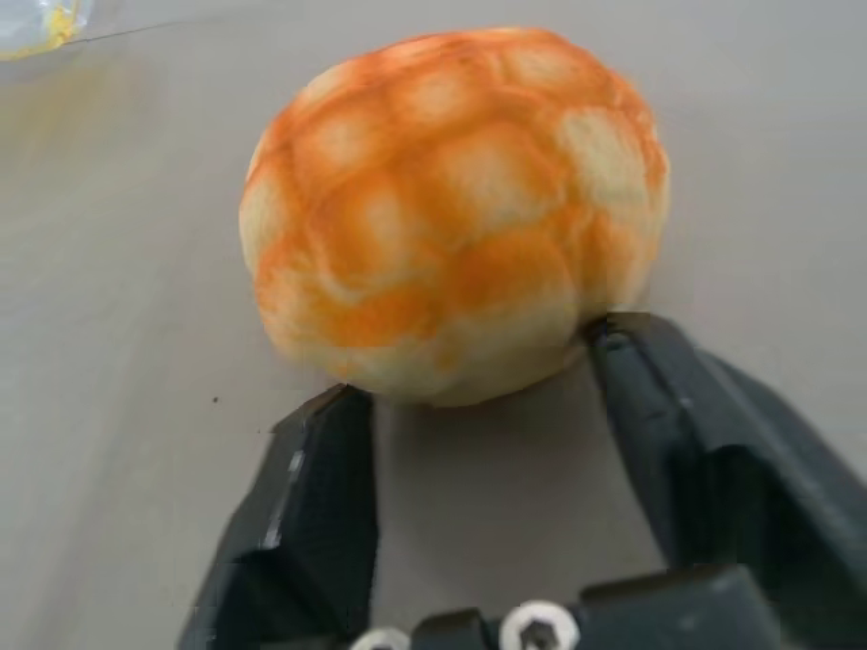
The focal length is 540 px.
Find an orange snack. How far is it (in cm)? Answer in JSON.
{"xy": [455, 197], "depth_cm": 7.2}
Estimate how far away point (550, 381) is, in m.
0.094
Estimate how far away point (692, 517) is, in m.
0.064
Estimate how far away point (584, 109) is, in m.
0.079
